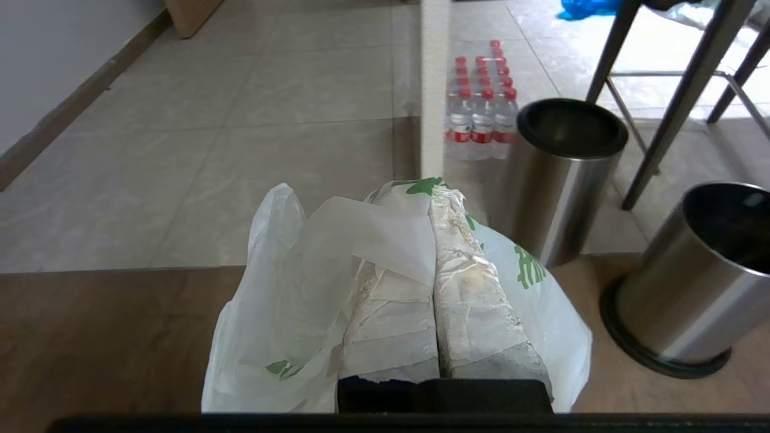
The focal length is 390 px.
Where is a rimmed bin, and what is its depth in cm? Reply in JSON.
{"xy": [560, 174], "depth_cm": 71.6}
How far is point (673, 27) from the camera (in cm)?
176.6
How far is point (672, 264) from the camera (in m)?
0.613
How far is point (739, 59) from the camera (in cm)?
151.8
